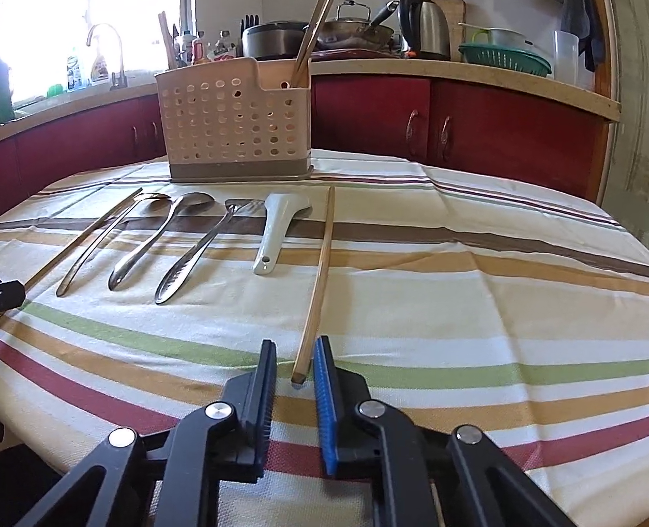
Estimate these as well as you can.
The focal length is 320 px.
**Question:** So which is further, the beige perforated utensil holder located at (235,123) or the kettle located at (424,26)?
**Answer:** the kettle

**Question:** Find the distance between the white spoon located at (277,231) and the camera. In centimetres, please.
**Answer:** 21.7cm

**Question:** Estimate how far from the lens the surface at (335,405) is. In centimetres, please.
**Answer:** 8.2cm

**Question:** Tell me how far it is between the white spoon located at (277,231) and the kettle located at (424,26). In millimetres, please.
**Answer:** 831mm

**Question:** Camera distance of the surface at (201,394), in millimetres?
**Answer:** 112mm

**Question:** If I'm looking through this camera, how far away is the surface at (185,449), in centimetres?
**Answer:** 5.8cm

